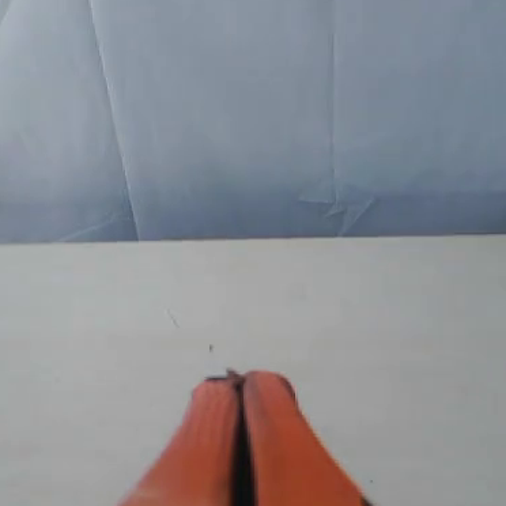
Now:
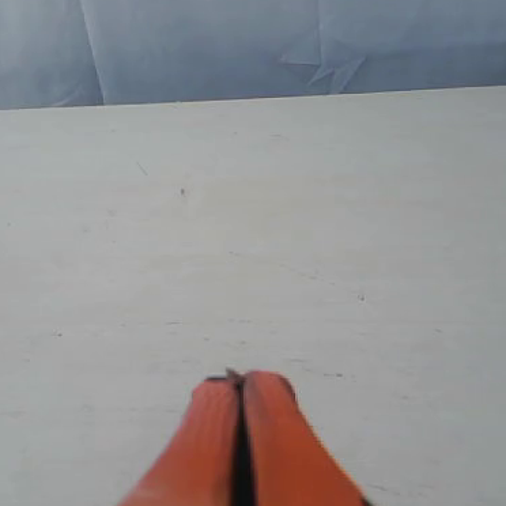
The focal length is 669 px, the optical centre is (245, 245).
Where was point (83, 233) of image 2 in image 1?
[119, 395]
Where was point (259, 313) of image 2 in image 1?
hidden
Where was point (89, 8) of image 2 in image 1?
[126, 152]
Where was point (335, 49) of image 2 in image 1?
[348, 192]
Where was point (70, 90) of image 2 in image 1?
[104, 217]
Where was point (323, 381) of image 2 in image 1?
out of view
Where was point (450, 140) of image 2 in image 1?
[450, 303]
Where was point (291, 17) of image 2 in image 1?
[309, 164]
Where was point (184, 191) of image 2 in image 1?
[209, 349]
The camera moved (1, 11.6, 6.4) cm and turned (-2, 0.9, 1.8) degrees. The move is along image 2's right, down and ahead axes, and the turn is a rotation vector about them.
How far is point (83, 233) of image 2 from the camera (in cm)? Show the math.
Same point in image 1: (119, 395)
Lens distortion: small
With the camera's turn undone = (119, 395) rotated by (2, -0.9, -1.8) degrees = (113, 375)
Disparity in y = 375 - 233 = 142 px
Pixels from centre = 375 - 245 = 130 px
Depth = (focal length × move down - pixels from centre × move ahead) / disparity = (669 × 11.6 - 130 × 6.4) / 142 = (7760.4 - 832) / 142 = 6928.4 / 142 = 48.8 cm
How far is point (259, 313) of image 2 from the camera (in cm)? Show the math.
Same point in image 1: hidden, so can't triangulate
Estimated depth ≈ 40.3 cm
